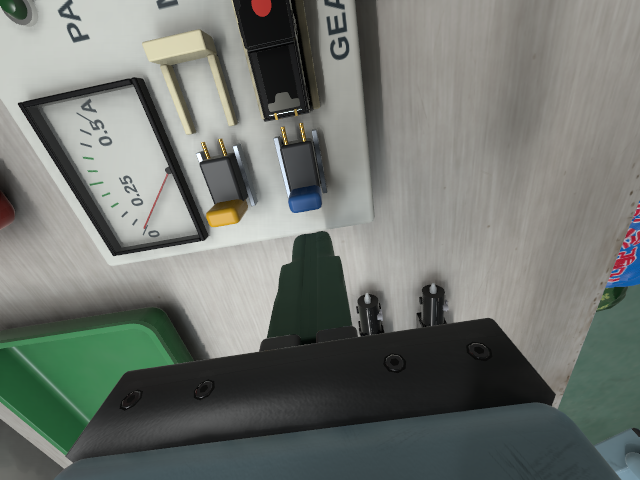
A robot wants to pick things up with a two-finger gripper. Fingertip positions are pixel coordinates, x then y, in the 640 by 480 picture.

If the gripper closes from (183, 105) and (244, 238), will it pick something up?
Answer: Yes

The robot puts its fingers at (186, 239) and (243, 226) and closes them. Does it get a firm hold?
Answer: No

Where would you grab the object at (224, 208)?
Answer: [[194, 182], [259, 170]]

